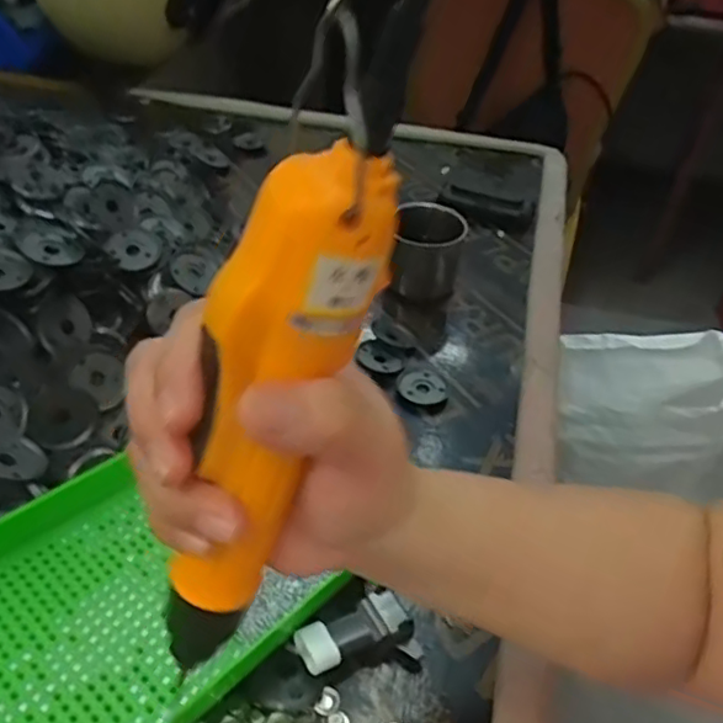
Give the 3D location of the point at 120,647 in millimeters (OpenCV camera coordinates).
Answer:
(-126, 149, 362)

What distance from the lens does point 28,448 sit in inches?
16.92

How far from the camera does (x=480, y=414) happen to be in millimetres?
555

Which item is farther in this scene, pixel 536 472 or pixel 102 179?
pixel 102 179

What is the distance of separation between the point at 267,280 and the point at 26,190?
445 mm

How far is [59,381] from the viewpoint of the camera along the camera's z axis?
0.46 m

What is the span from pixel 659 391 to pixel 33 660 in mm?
709

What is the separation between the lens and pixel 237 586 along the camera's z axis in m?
0.24

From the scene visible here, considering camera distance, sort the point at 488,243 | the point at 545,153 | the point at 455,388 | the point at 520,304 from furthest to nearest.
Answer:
the point at 545,153
the point at 488,243
the point at 520,304
the point at 455,388

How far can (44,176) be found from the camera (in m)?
0.54

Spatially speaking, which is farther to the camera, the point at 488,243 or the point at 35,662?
the point at 488,243

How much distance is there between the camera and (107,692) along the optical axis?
0.34 m

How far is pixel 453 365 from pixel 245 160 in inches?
17.55

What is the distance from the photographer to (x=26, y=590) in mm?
377

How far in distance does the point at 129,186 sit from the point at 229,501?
44.9 cm

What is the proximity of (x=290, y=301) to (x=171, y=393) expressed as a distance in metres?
0.04

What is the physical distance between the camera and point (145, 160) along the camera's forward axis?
29.25 inches

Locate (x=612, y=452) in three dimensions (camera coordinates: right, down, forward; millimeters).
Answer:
(279, 101, 771)

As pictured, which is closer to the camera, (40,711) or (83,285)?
(40,711)

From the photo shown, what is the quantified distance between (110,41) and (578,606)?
96.4cm

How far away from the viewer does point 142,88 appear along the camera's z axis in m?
0.99

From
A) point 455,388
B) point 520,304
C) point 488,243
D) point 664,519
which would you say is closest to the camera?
point 664,519

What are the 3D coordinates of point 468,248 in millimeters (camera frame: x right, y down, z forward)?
(116, -123, 751)
